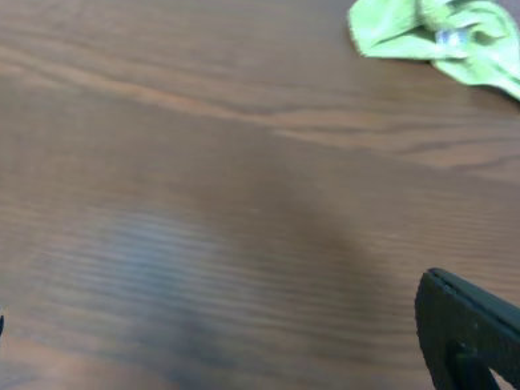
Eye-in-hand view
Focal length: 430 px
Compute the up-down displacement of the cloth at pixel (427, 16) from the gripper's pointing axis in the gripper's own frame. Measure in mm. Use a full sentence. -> In the gripper frame, the vertical correction needed to align with the cloth is 21 mm up.
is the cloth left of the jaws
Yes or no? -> no
